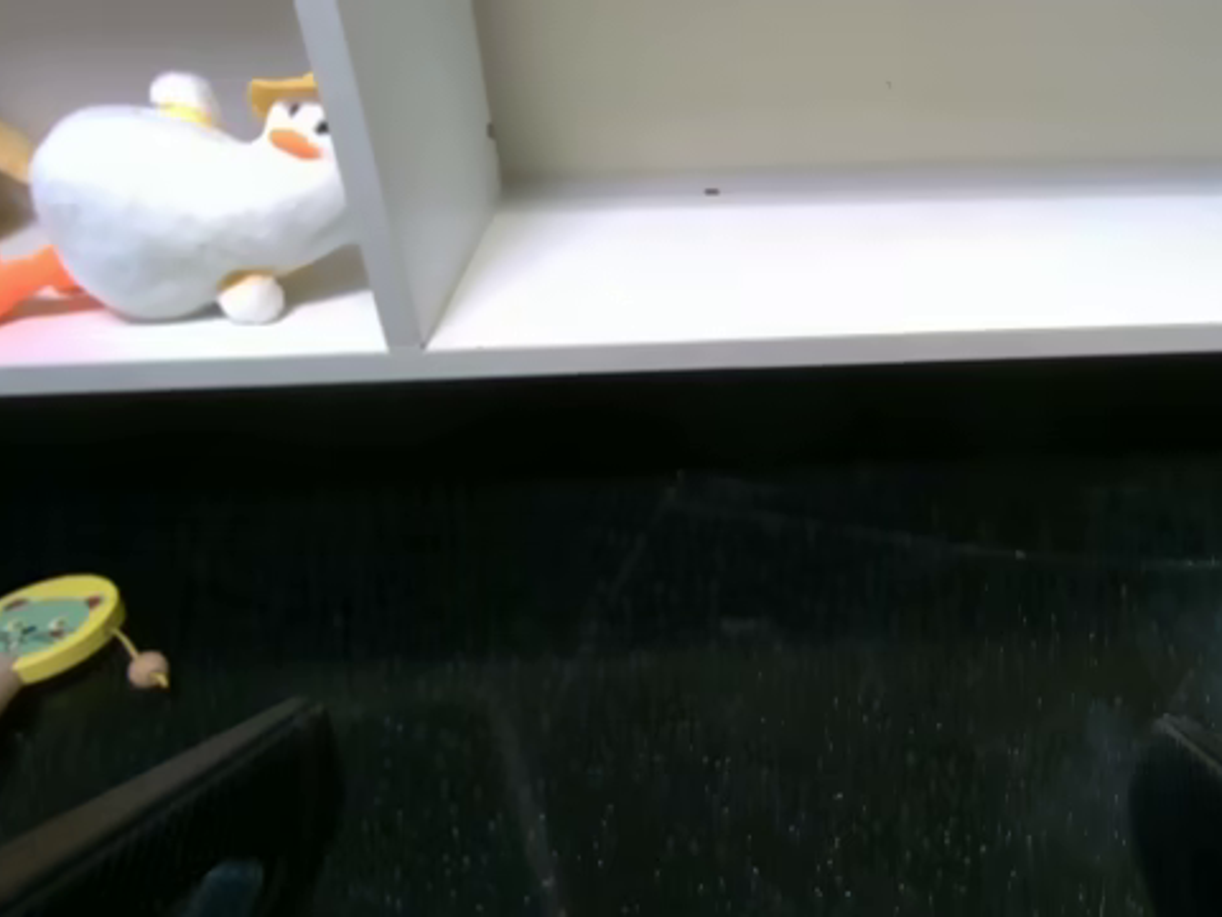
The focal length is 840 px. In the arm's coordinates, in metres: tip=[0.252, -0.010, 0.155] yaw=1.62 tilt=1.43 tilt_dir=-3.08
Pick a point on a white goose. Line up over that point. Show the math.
White goose: at (184, 179)
Going straight down, the gripper lands: below the image
Gap right in the image: about -0.195 m
Gap up in the image: about 0.221 m
Image right, in the arm's axes = (cos(yaw), sin(yaw)) = (cos(1.62), sin(1.62)) = (-0.049, 0.999)
Image up, in the arm's axes = (-sin(yaw), cos(yaw)) = (-0.999, -0.049)
Move = gap right * image right + gap up * image up = -0.195 * (-0.049, 0.999) + 0.221 * (-0.999, -0.049) = (-0.211, -0.206) m
Goal = tip + move = (0.252, -0.010) + (-0.211, -0.206) = (0.041, -0.216) m
Length of the move = sqrt((-0.211)^2 + (-0.206)^2) = 0.295 m
Lined up before moving (within 0.02 m)? 0.295 >= 0.02, so no
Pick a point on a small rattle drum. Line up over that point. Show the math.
Small rattle drum: at (29, 632)
Going straight down, the gripper lands: below the image
Gap right in the image: about -0.257 m
Gap up in the image: about 0.132 m
Image right, in the arm's axes = (cos(yaw), sin(yaw)) = (cos(1.62), sin(1.62)) = (-0.049, 0.999)
Image up, in the arm's axes = (-sin(yaw), cos(yaw)) = (-0.999, -0.049)
Move = gap right * image right + gap up * image up = -0.257 * (-0.049, 0.999) + 0.132 * (-0.999, -0.049) = (-0.119, -0.263) m
Goal = tip + move = (0.252, -0.010) + (-0.119, -0.263) = (0.133, -0.273) m
Length of the move = sqrt((-0.119)^2 + (-0.263)^2) = 0.289 m
Lined up before moving (within 0.02 m)? 0.289 >= 0.02, so no
